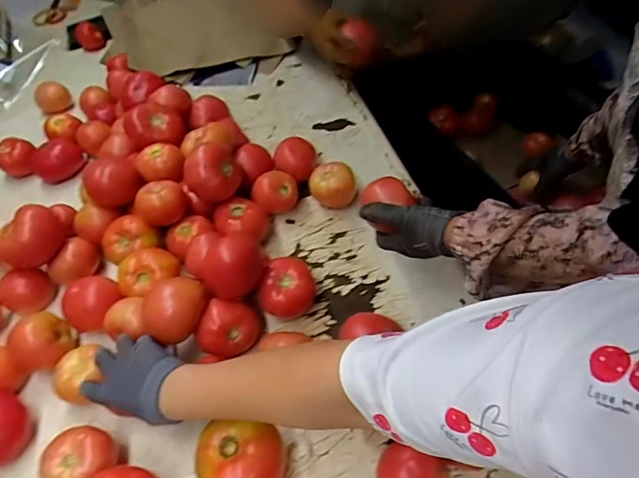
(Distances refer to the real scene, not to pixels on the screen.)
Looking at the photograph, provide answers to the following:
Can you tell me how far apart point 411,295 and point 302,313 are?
164 millimetres

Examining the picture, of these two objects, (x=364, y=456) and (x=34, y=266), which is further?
(x=34, y=266)

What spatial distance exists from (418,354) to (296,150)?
566 mm

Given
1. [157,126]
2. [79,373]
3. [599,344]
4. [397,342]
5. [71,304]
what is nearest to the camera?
[599,344]

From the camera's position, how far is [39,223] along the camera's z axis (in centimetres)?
65.6

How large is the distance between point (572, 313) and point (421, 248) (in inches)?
12.89

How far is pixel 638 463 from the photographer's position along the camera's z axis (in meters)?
0.182

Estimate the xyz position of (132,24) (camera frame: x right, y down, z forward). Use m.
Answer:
(-0.502, -0.578, 1.194)

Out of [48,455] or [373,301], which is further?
[373,301]

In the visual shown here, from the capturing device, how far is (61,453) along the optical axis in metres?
0.492

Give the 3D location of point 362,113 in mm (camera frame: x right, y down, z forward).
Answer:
(91, -265, 938)

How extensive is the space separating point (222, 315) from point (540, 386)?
428mm

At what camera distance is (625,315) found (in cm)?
20.4

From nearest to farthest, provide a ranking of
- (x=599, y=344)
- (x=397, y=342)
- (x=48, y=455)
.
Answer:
(x=599, y=344) < (x=397, y=342) < (x=48, y=455)

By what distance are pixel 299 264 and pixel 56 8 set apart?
1412 mm

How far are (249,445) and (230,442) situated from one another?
0.024m

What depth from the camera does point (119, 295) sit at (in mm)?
655

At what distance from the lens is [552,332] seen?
0.226 metres

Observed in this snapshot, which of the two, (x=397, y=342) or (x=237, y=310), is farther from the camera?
(x=237, y=310)

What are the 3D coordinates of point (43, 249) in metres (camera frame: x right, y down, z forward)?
(-0.415, 0.015, 0.669)

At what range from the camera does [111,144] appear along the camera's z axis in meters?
0.840

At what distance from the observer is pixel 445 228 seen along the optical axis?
1.714ft

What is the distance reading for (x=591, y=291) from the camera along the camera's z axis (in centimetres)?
23.2
